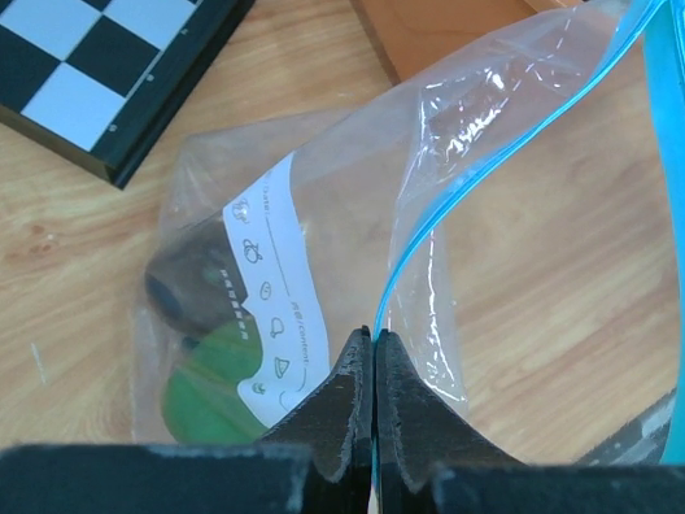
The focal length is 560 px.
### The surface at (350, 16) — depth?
around 39.8 centimeters

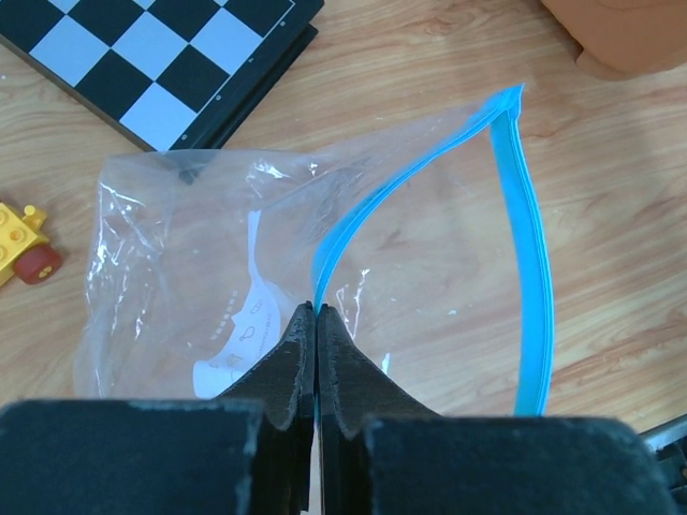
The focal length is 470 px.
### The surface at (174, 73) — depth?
around 30.0 centimeters

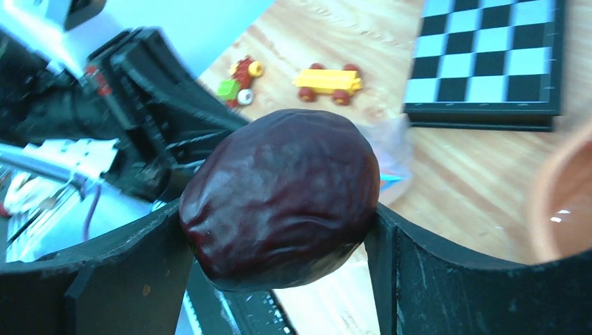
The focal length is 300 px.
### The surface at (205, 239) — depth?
around 9.9 centimeters

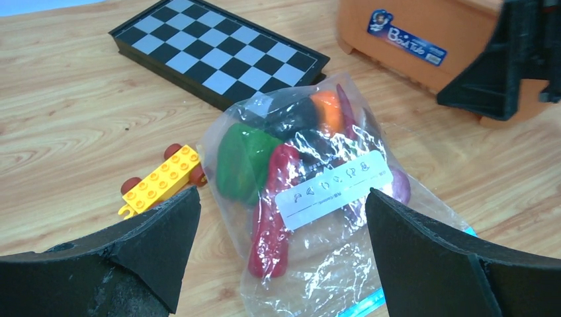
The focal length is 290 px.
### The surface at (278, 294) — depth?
around 28.0 centimeters

